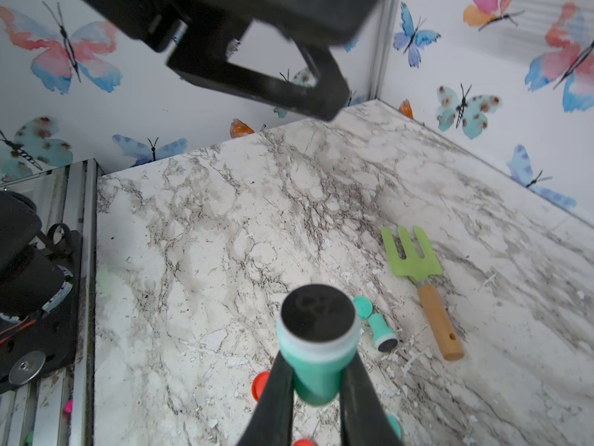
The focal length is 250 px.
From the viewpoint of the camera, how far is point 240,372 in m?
0.276

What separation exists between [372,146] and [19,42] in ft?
2.048

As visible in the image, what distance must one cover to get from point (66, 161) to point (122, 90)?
7.09 inches

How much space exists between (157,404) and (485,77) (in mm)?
714

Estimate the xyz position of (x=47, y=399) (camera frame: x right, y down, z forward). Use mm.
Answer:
(-251, 166, 268)

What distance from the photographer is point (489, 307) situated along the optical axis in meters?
0.306

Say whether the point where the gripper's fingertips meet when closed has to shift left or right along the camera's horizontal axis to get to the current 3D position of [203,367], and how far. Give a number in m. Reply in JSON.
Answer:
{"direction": "left", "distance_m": 0.108}

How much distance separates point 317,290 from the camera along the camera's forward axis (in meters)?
0.086

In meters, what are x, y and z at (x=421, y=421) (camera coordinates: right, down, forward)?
(0.122, 0.181, 0.238)

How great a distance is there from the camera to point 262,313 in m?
0.317

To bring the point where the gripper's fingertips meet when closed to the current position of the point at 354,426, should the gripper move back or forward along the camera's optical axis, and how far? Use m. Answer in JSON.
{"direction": "back", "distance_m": 0.033}

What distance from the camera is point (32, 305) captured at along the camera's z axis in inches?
12.03

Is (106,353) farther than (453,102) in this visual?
No

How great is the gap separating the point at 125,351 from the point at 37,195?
37.0 centimetres

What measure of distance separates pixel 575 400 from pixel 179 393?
1.340 feet

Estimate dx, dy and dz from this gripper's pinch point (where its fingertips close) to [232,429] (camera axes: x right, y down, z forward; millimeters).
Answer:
(-67, 135, 149)

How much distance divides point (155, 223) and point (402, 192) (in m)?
0.432

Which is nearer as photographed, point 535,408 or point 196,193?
point 535,408

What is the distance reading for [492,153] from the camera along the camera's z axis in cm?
50.4

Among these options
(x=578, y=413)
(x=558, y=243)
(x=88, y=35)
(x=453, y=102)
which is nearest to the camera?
(x=578, y=413)

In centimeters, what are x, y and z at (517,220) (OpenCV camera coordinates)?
(36.9, -0.4, 39.5)

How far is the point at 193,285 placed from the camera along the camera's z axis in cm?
34.7

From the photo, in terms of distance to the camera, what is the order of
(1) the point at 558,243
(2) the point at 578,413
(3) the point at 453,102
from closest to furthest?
1. (2) the point at 578,413
2. (1) the point at 558,243
3. (3) the point at 453,102

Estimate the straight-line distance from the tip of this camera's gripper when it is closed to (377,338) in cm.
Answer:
20.4

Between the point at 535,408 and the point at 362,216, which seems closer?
the point at 535,408

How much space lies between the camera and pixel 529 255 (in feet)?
1.152

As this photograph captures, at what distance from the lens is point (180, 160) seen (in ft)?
1.767
